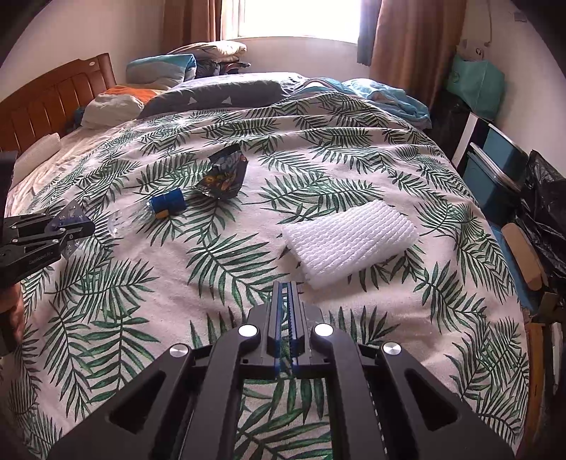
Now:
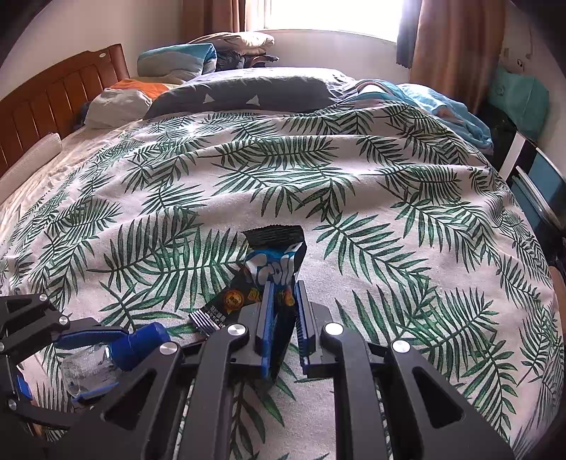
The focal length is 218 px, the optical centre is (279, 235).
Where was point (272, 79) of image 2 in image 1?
[241, 83]
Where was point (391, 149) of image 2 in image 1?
[319, 122]
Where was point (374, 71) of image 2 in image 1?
[338, 71]
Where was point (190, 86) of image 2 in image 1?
[177, 91]
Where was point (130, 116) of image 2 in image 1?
[125, 117]
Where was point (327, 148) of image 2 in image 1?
[273, 124]
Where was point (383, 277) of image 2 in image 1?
[293, 171]
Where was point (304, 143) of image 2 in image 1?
[258, 122]
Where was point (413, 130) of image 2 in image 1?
[341, 109]
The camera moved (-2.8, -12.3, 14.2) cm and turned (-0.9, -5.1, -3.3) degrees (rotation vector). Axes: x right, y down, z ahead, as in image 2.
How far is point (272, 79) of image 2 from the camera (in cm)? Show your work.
Match in image 1: (241, 83)
Lens distortion: too large to triangulate
Depth by eye ≈ 45.2 cm
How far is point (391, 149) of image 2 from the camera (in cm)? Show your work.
Match in image 1: (319, 122)
Lens distortion: too large to triangulate
Depth by eye ≈ 28.0 cm
